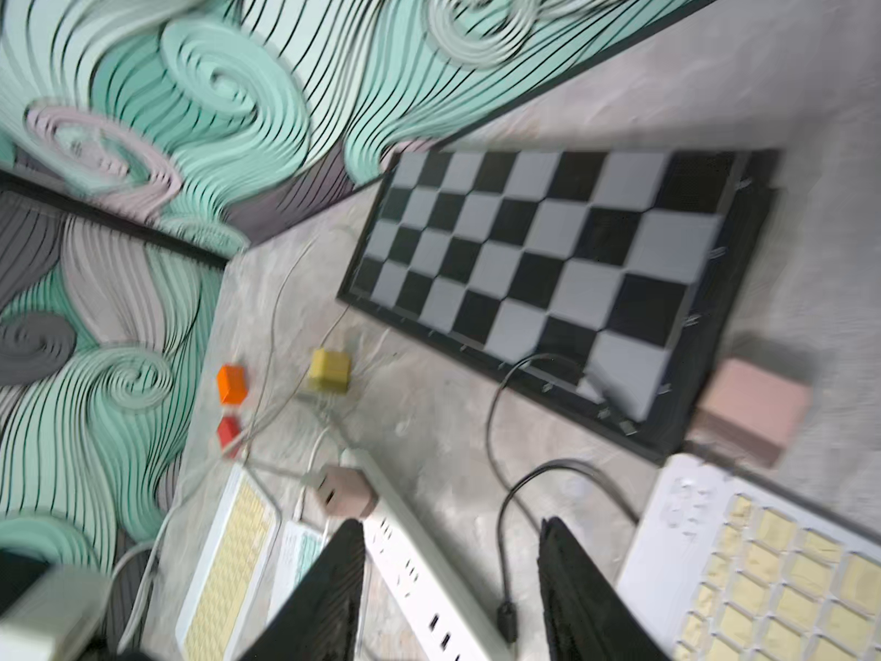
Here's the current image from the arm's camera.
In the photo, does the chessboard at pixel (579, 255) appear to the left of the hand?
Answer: no
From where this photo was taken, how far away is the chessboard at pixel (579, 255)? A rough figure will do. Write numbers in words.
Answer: twenty-six centimetres
